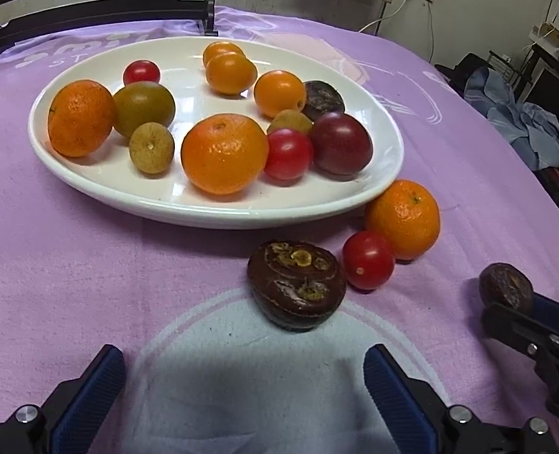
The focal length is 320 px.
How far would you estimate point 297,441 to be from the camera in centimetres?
10.0

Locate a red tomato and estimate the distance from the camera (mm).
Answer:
[367,260], 141 mm

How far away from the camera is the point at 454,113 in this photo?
374 millimetres

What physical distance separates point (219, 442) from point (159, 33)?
0.443m

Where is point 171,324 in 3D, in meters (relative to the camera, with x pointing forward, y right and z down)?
(0.119, -0.044, 0.040)

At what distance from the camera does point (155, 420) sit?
3.66 inches

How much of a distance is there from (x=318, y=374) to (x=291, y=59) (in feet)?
0.913

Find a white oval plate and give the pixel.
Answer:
(104,182)

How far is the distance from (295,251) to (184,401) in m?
0.077

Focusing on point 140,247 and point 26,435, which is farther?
point 140,247

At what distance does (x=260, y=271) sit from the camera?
0.126m

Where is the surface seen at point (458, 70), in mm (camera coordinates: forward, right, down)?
(975, 703, -621)

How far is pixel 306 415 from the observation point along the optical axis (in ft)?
0.355

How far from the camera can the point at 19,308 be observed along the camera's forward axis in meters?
0.102

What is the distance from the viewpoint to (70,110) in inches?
5.09

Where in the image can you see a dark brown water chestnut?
[295, 284]

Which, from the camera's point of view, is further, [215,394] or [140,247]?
[140,247]

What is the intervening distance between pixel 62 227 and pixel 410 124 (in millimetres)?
317

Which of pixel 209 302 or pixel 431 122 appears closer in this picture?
pixel 209 302

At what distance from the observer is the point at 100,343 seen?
0.106 metres
